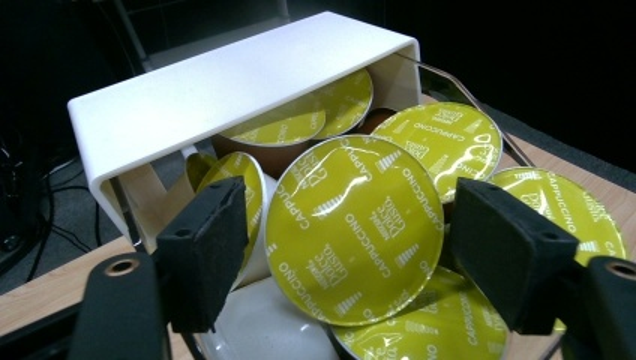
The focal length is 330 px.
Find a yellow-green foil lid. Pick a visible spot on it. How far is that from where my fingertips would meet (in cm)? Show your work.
Where the fingertips would meet: at (345, 201), depth ~ 11.4 cm
Yellow-green foil lid: at (354, 225), depth ~ 8.8 cm
Forward = object depth - fingertip depth = 8.8 - 11.4 = -2.6 cm
Right of the fingertips ~ 0.0 cm
Down from the fingertips ~ 0.5 cm
Distance = sqrt(forward**2 + right**2 + down**2) = sqrt((-2.6)**2 + 0.0**2 + 0.5**2) = 2.6 cm
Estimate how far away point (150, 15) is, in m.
1.522
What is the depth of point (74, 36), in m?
1.147
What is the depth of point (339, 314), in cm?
8.9
